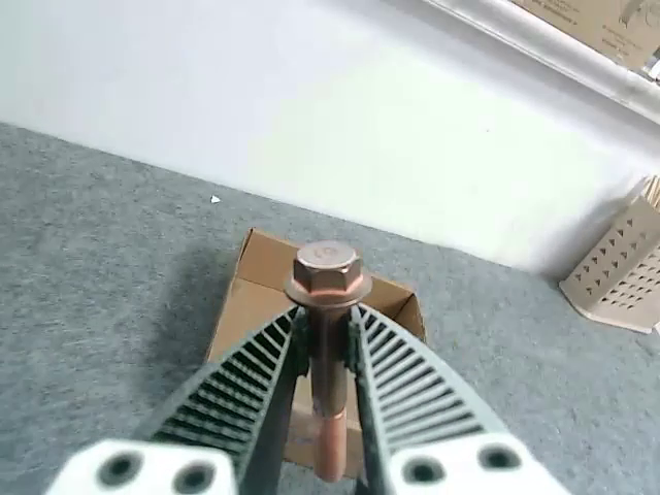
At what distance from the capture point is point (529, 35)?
416 mm

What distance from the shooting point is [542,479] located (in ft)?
0.234

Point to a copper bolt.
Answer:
[328, 344]

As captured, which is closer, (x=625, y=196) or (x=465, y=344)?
(x=465, y=344)

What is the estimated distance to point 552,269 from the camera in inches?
26.04

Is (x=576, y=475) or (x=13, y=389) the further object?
(x=576, y=475)

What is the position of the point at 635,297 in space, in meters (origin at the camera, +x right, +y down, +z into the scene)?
(0.397, 0.065, 0.605)

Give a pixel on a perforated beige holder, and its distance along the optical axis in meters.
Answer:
[619, 274], 0.581 meters

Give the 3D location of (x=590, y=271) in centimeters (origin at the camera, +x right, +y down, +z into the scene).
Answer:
(34.5, 3.2, 61.9)

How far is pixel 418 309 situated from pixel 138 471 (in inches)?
13.03

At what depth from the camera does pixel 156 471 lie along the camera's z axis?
7.2 cm

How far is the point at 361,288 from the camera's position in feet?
0.394

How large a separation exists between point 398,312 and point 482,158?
0.756 ft

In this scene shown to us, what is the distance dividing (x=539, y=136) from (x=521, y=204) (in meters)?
0.091

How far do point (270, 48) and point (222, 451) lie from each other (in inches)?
16.10

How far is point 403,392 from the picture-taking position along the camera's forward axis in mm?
93

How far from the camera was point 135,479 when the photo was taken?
0.071 metres

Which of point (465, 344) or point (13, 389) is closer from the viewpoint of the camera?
point (13, 389)

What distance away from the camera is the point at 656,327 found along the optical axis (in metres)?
0.671
